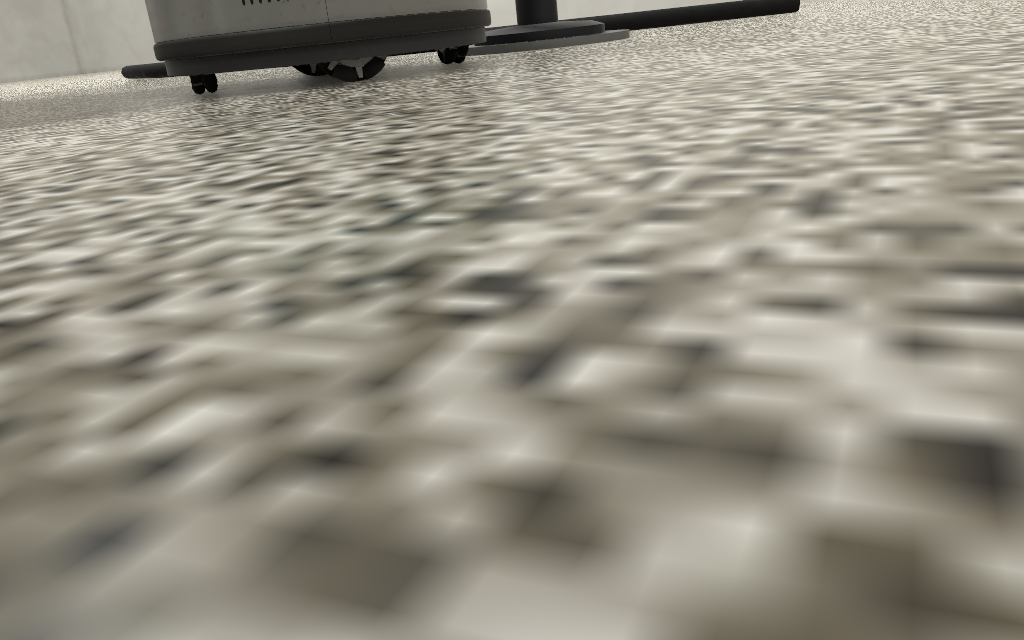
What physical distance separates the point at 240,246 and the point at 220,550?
0.185 meters

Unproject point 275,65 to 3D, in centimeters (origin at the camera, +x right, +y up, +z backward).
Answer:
(-34.4, 37.1, -119.4)

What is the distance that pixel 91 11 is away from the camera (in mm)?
9986

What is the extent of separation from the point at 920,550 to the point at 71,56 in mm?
12047

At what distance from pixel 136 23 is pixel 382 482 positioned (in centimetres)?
1119.1

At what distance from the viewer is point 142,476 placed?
0.130m

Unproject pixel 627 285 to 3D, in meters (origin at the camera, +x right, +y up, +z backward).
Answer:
(0.028, 0.008, -0.196)

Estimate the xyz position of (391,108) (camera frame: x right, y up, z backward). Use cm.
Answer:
(-10.9, 19.1, -74.1)

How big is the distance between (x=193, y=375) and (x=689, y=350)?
0.330 feet

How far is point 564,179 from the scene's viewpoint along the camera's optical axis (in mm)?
333

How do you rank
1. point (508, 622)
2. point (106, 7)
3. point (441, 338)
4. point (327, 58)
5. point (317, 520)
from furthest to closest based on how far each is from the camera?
point (106, 7)
point (327, 58)
point (441, 338)
point (317, 520)
point (508, 622)

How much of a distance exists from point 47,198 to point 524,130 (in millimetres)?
264

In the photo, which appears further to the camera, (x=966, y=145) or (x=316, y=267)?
(x=966, y=145)

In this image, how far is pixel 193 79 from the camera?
134.2cm

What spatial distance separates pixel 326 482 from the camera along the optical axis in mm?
123

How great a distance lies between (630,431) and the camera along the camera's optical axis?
0.128 meters

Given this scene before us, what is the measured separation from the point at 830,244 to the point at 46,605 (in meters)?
0.186

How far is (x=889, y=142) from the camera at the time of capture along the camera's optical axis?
337mm

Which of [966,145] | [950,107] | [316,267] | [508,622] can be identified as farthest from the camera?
[950,107]

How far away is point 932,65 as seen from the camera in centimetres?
61.5

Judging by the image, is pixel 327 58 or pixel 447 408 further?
pixel 327 58

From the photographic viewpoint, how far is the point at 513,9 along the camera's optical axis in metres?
7.766
